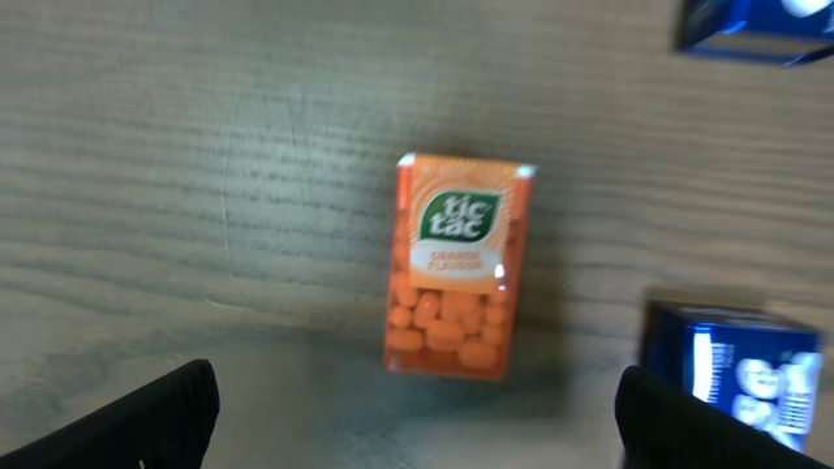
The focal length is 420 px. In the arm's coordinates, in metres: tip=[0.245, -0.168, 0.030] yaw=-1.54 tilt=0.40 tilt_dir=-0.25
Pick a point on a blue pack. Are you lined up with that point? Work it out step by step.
Blue pack: pixel (739, 356)
Spot straight below the gripper: (404, 355)
Offset right in the image ≈ 0.091 m
Offset up in the image ≈ 0.002 m
Image right, in the arm's axes = (cos(yaw), sin(yaw)) = (cos(-1.54), sin(-1.54)) = (0.031, -1.000)
Image up, in the arm's axes = (-sin(yaw), cos(yaw)) = (1.000, 0.031)
Move = offset right * image right + offset up * image up = 0.091 * (0.031, -1.000) + 0.002 * (1.000, 0.031) = (0.005, -0.091) m
Target = tip + move = (0.245, -0.168) + (0.005, -0.091) = (0.250, -0.259) m
Distance to move = sqrt(0.005^2 + (-0.091)^2) = 0.091 m
Lined up (within 0.02 m)? 0.091 >= 0.02, so no
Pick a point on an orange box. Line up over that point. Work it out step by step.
Orange box: pixel (461, 196)
Spot straight below the gripper: (404, 355)
Offset right in the image ≈ 0.014 m
Offset up in the image ≈ 0.045 m
Image right, in the arm's axes = (cos(yaw), sin(yaw)) = (cos(-1.54), sin(-1.54)) = (0.031, -1.000)
Image up, in the arm's axes = (-sin(yaw), cos(yaw)) = (1.000, 0.031)
Move = offset right * image right + offset up * image up = 0.014 * (0.031, -1.000) + 0.045 * (1.000, 0.031) = (0.045, -0.013) m
Target = tip + move = (0.245, -0.168) + (0.045, -0.013) = (0.290, -0.181) m
Distance to move = sqrt(0.045^2 + (-0.013)^2) = 0.047 m
Lined up to begin with (within 0.02 m)? 0.047 >= 0.02, so no
